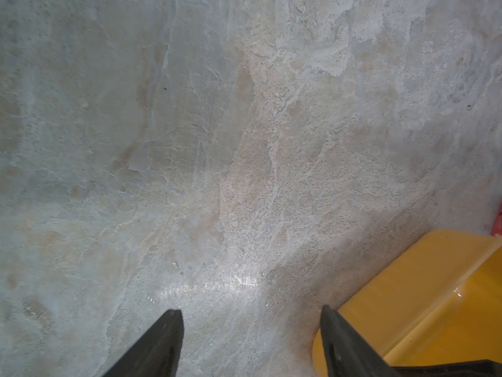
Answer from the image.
Centering the tool tip on the red clothespin seen at (500, 223) calls for a sideways translation of 34.2 centimeters to the right.
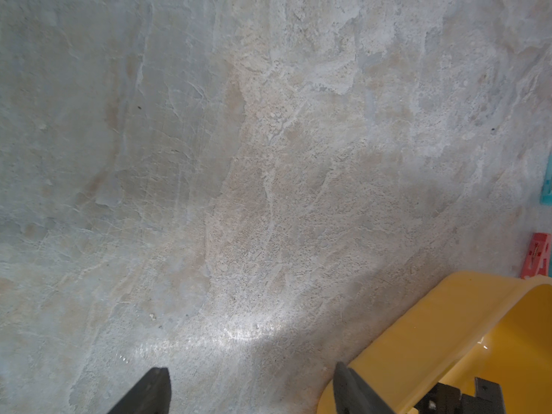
Centering the tool tip on the red clothespin seen at (535, 266) calls for a sideways translation of 33.1 centimeters to the right.
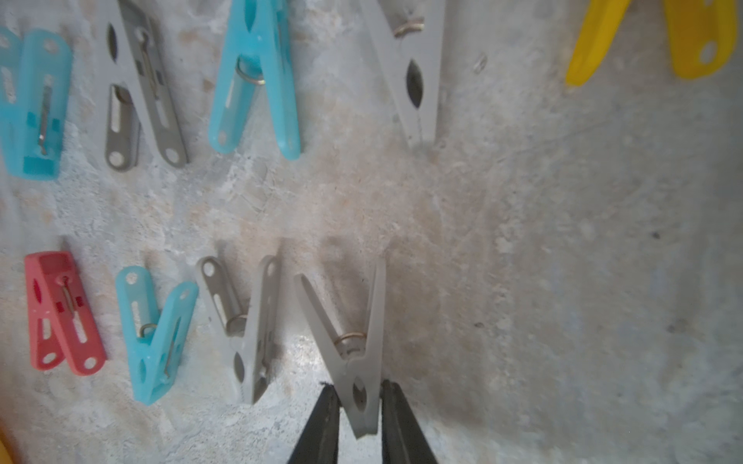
Centering the tool tip on the teal clothespin seen at (256, 60) calls for a sideways translation of 3.5 centimeters to the left.
